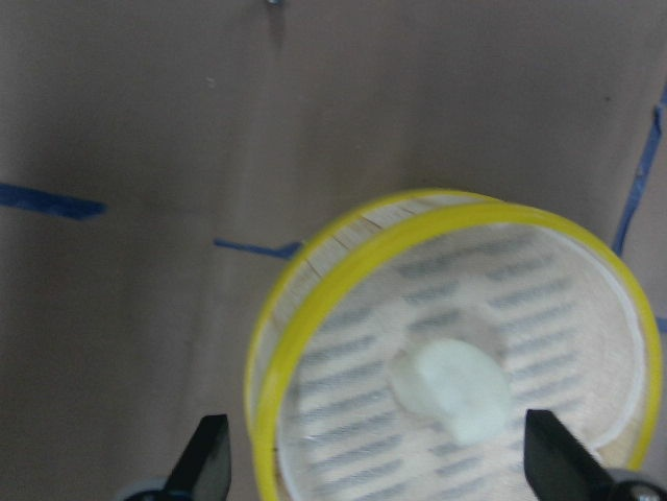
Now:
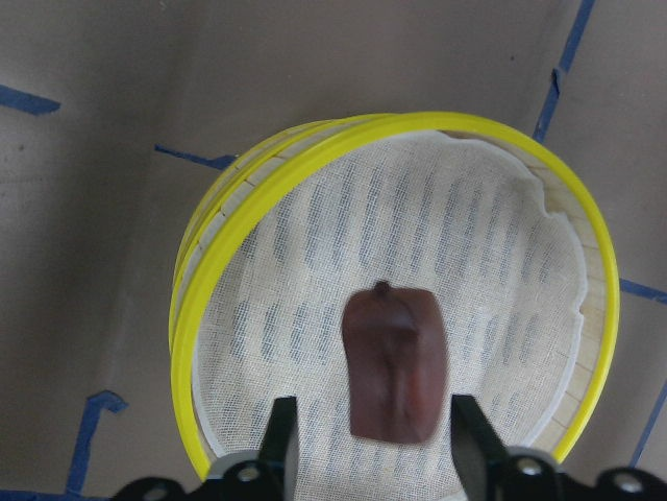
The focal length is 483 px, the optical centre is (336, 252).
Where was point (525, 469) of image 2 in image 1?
on the gripper
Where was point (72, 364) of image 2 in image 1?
hidden
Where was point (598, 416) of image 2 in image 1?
out of view
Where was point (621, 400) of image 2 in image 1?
out of view
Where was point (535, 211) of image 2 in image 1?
out of view
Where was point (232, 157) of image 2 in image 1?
[299, 243]
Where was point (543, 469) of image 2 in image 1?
on the gripper
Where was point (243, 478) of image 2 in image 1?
on the gripper
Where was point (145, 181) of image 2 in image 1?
[206, 281]
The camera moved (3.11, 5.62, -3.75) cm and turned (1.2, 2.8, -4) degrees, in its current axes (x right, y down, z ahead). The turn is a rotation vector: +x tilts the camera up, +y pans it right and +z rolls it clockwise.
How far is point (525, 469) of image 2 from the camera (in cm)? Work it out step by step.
In image 1: it moves with the camera, so can't triangulate
Depth ≈ 10.9 cm
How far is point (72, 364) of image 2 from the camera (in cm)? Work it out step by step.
In image 1: hidden, so can't triangulate
Depth ≈ 29.2 cm
